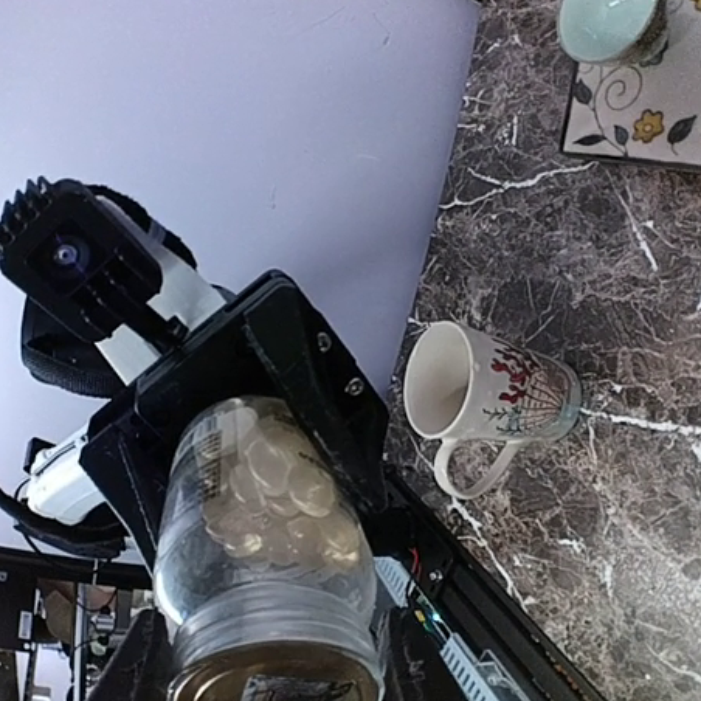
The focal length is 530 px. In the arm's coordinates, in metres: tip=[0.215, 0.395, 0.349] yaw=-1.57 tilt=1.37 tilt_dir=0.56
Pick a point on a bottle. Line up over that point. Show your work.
Bottle: pixel (265, 580)
Where the gripper would land: (275, 635)
Error right in the picture ≈ 0.008 m
Error up in the picture ≈ 0.010 m
Picture right, in the arm's axes = (cos(yaw), sin(yaw)) = (cos(-1.57), sin(-1.57)) = (0.001, -1.000)
Picture up, in the arm's axes = (-sin(yaw), cos(yaw)) = (1.000, 0.001)
Move = error right × picture right + error up × picture up = 0.008 × (0.001, -1.000) + 0.010 × (1.000, 0.001) = (0.010, -0.008) m
Goal = tip + move = (0.215, 0.395) + (0.010, -0.008) = (0.225, 0.387) m
Length of the move = √(0.010² + (-0.008)²) = 0.013 m
Lined up before moving (within 0.02 m)? 0.013 < 0.02, so yes
